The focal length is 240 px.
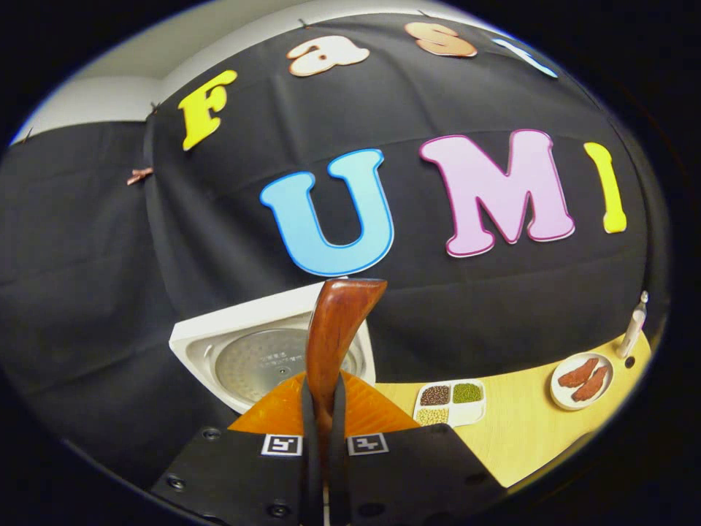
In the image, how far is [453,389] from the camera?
439 mm

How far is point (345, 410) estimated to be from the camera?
88 mm

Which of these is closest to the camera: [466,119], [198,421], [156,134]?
[466,119]

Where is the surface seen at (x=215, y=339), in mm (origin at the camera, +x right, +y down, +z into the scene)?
(-145, 95, 211)

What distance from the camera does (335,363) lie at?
0.106 metres

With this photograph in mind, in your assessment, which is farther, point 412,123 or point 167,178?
point 167,178

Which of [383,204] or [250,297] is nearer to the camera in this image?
[383,204]

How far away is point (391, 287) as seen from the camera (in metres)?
0.571

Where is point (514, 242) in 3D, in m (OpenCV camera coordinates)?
(0.386, -0.057, 0.445)

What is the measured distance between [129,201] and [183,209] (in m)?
0.322

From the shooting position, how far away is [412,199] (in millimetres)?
499

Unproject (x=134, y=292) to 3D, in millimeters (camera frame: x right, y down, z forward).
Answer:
(-830, 127, 611)

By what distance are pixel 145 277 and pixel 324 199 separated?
2.521 feet

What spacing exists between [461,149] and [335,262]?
1.445 ft

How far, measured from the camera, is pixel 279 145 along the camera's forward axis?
551 millimetres

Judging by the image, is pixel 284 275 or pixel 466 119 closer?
pixel 466 119

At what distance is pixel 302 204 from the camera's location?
0.567 m

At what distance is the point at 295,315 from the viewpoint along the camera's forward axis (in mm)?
220

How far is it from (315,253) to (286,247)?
8.4cm

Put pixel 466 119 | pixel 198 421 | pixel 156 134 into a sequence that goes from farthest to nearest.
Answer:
pixel 198 421, pixel 156 134, pixel 466 119

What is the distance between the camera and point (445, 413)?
370mm

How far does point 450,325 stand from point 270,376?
46.0 centimetres

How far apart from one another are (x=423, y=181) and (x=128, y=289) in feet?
3.480
